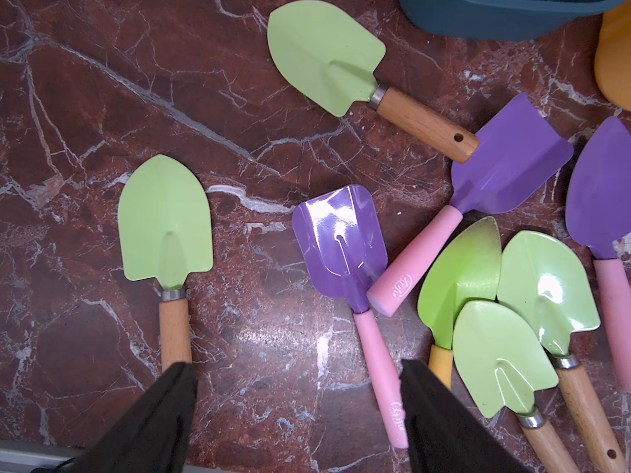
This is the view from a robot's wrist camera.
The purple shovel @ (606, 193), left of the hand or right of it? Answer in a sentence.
In this image, the purple shovel @ (606, 193) sits on the gripper's right.

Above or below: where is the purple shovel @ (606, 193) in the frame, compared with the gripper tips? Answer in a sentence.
The purple shovel @ (606, 193) appears above the gripper tips in the frame.

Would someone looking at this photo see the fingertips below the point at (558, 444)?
No.

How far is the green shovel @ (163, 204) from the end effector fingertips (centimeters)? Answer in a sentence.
The Euclidean distance from the gripper fingertips to the green shovel @ (163, 204) is 19.5 centimeters.

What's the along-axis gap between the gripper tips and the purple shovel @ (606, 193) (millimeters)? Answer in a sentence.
Ignoring sideways offset, the purple shovel @ (606, 193) is ahead of the fingertips along the gripper's pointing direction by 172 millimeters.

